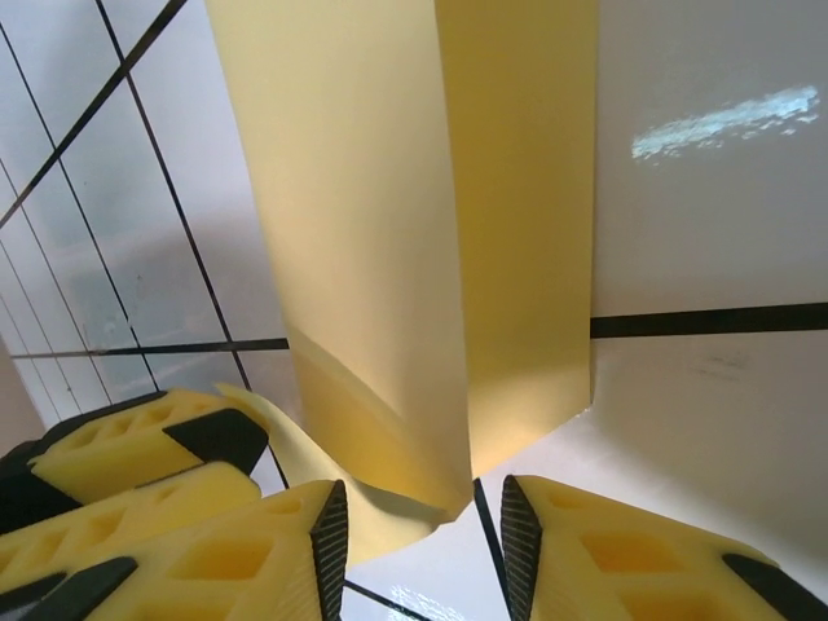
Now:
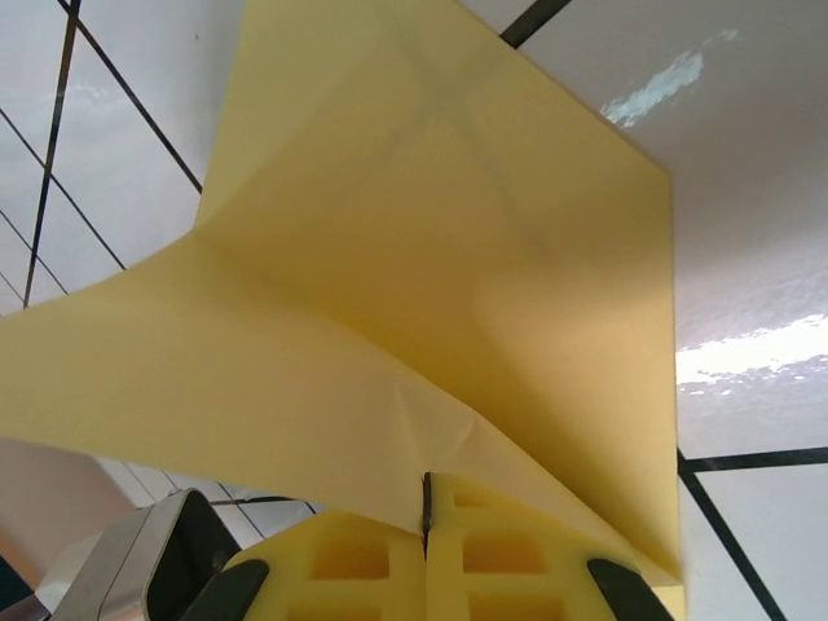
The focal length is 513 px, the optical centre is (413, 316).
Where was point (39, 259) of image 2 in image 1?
out of view
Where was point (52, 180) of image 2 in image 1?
out of view
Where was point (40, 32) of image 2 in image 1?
out of view
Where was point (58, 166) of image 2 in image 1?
out of view
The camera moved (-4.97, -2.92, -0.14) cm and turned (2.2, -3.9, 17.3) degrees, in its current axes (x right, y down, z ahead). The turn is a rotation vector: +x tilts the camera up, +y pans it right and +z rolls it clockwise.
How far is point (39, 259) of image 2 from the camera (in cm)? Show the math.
Match in image 1: out of view, so can't triangulate
Estimated depth ~ 31.2 cm
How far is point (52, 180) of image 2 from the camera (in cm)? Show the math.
Match in image 1: out of view, so can't triangulate
Estimated depth ~ 24.1 cm
